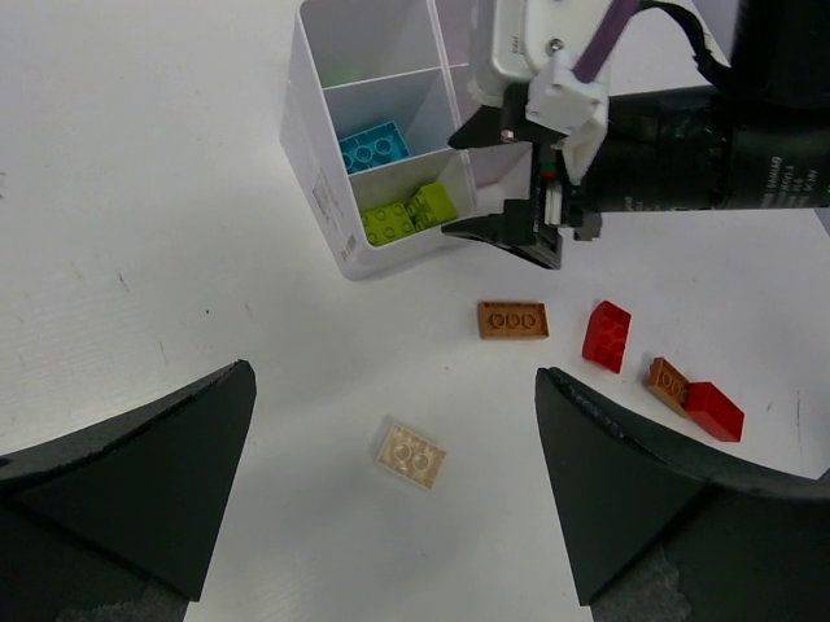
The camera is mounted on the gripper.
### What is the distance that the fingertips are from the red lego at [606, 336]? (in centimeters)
36.6

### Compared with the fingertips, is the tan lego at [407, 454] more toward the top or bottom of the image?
bottom

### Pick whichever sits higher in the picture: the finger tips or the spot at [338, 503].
the finger tips

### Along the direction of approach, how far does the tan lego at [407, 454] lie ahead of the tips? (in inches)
3.0

